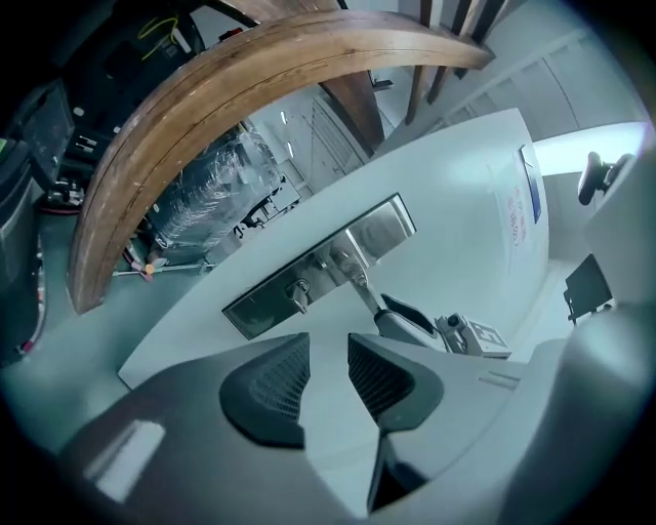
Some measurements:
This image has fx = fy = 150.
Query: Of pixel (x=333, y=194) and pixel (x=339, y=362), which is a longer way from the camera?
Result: pixel (x=339, y=362)
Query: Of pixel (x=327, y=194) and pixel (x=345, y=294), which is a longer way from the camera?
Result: pixel (x=345, y=294)
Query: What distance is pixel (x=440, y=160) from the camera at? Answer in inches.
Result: 8.1
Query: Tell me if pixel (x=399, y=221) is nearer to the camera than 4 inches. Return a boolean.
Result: false
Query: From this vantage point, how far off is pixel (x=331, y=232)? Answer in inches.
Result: 8.1
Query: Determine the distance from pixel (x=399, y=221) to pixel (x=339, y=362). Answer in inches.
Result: 10.3
